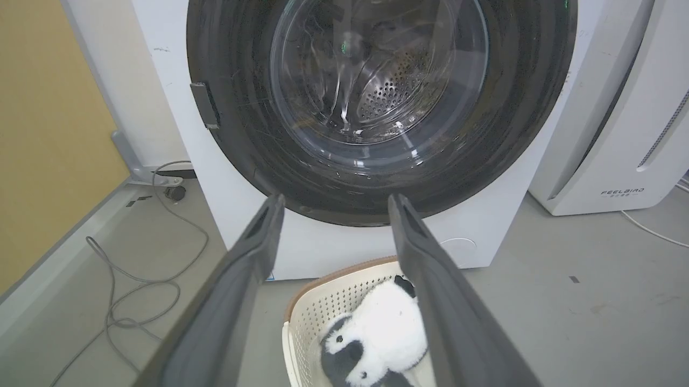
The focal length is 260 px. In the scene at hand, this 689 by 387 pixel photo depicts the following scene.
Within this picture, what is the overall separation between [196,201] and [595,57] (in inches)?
49.21

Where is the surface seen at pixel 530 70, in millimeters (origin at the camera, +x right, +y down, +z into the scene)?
(248, -153, 332)

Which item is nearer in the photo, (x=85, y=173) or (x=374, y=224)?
(x=374, y=224)

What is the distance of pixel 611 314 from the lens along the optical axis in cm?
54.9

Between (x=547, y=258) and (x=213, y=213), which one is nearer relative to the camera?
(x=213, y=213)

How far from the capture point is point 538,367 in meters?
0.478

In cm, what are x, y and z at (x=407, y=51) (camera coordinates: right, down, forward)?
(10.1, -20.6, 39.4)

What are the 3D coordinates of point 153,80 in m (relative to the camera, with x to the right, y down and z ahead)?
(-0.617, -0.352, 0.846)

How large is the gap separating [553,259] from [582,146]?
31.4 cm

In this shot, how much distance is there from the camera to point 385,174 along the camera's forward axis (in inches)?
17.67

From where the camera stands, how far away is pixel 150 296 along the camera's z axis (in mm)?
647

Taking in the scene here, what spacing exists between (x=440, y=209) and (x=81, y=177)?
3.370 ft

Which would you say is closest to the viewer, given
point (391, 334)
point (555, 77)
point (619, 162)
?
point (555, 77)

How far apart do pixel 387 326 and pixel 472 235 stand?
0.896ft

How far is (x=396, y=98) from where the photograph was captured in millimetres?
436

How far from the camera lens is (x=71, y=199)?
747 millimetres

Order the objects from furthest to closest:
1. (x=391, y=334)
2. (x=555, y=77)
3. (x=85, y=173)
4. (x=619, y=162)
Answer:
(x=85, y=173), (x=619, y=162), (x=391, y=334), (x=555, y=77)

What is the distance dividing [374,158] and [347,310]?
324 millimetres

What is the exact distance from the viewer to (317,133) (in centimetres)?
44.4

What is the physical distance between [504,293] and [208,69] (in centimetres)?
74.0

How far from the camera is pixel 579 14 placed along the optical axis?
12.61 inches

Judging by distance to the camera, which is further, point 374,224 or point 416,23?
point 374,224

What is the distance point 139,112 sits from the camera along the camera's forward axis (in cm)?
90.4
